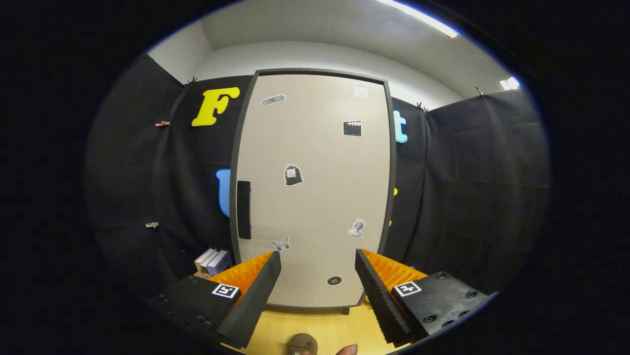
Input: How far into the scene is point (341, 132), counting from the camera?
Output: Maybe 34.7 cm.
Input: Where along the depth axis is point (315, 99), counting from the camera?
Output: Roughly 34.1 cm from the viewpoint.
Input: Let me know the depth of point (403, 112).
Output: It's roughly 98.8 cm from the lens.
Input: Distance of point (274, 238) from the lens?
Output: 34.8 cm, roughly.
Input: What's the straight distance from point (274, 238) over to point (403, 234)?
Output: Approximately 105.5 cm.
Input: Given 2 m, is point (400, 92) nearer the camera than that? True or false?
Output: true
